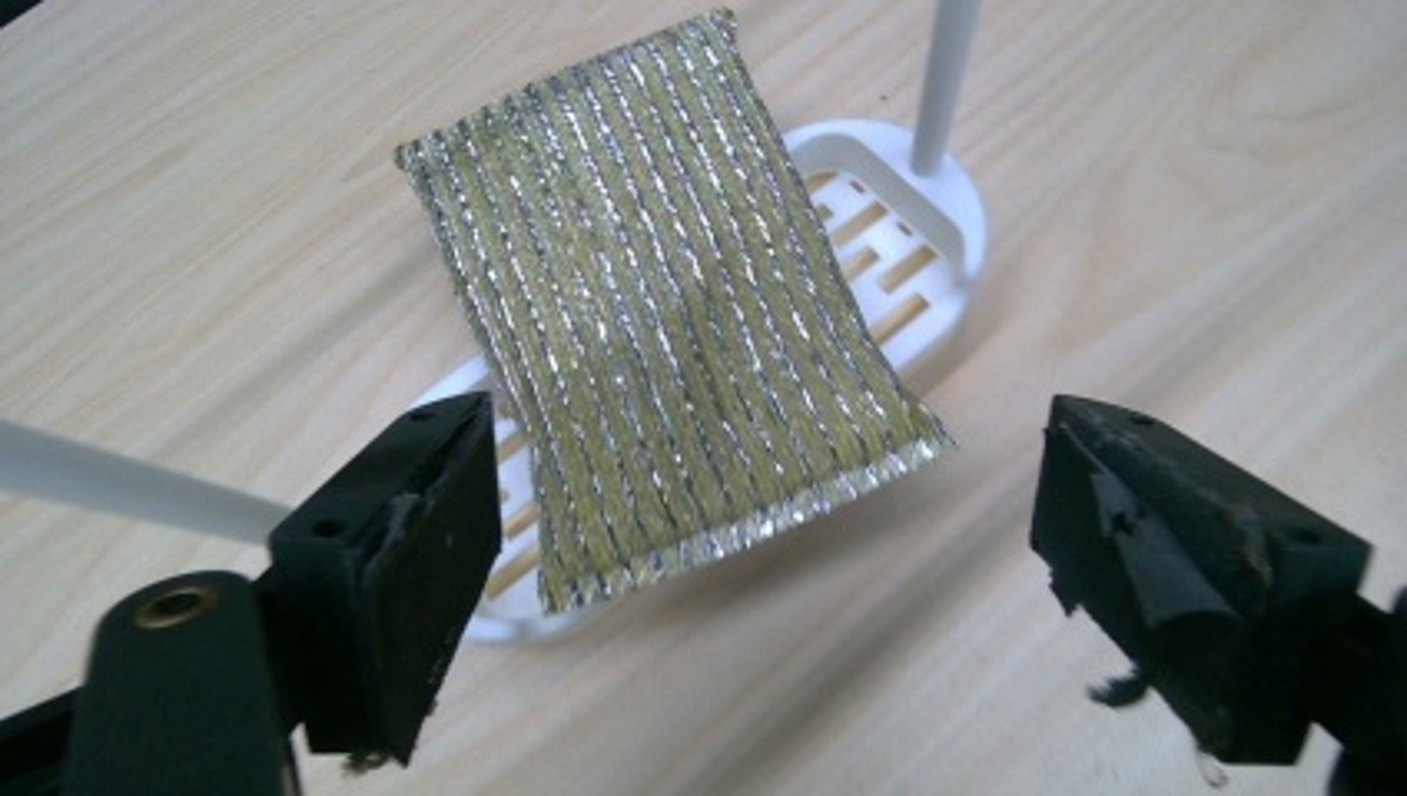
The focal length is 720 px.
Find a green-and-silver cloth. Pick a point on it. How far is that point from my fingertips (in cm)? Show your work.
Where the fingertips would meet: pixel (765, 446), depth ~ 11.4 cm
Green-and-silver cloth: pixel (715, 409), depth ~ 15.7 cm
Ahead = object depth - fingertip depth = 15.7 - 11.4 = 4.3 cm
Right of the fingertips ~ -0.7 cm
Down from the fingertips ~ -0.5 cm
Straight-line distance = sqrt(ahead**2 + right**2 + down**2) = sqrt(4.3**2 + (-0.7)**2 + (-0.5)**2) = 4.4 cm
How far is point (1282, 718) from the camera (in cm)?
6.6
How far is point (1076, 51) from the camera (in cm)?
21.4
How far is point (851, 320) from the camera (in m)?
0.16
